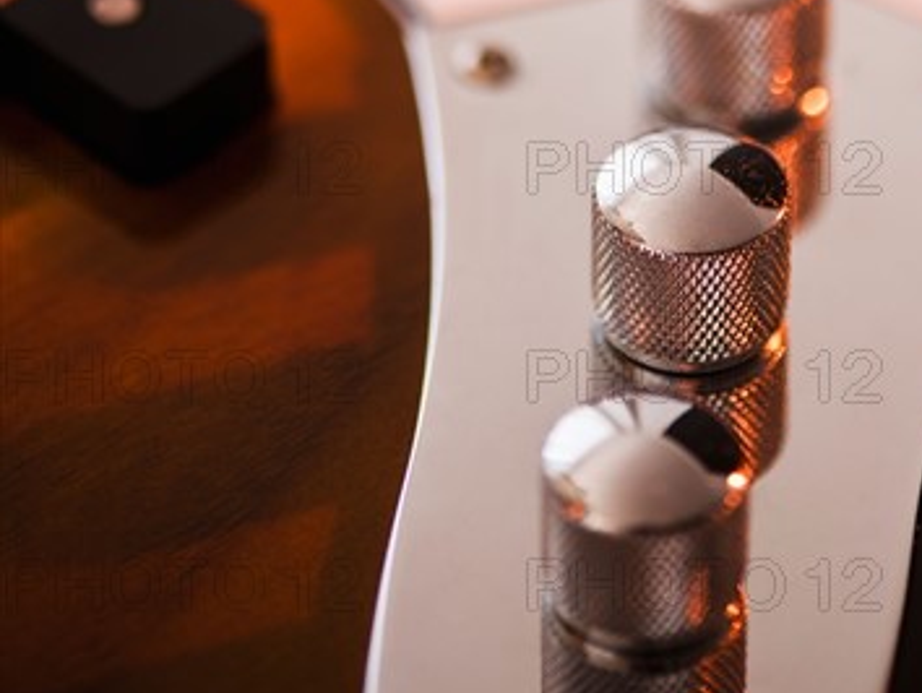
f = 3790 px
**Question:** How far from the camera would you say the knurled metal knob @ (688, 248) is?
Options: 0.660m | 0.355m
**Answer:** 0.355m

**Question:** How far is it from point (767, 32) over to the knurled metal knob @ (688, 248)?
Options: 0.037m | 0.057m
**Answer:** 0.037m

**Question:** Please report the distance between the lens and point (803, 126).
Options: 1.365m | 2.539m | 0.733m | 0.394m
**Answer:** 0.394m

**Question:** Estimate how far point (803, 126) lies from point (761, 485) in the physical scene.
Options: 0.023m | 0.049m | 0.104m
**Answer:** 0.049m

**Question:** depth of point (175, 251)
Options: 0.101m | 0.383m | 0.747m | 0.197m
**Answer:** 0.383m

**Question:** Need depth of point (767, 32) from the camera.
Options: 0.654m | 0.385m | 1.110m
**Answer:** 0.385m

**Question:** What's the depth of point (761, 485) in this frame?
Options: 0.235m | 0.359m
**Answer:** 0.359m

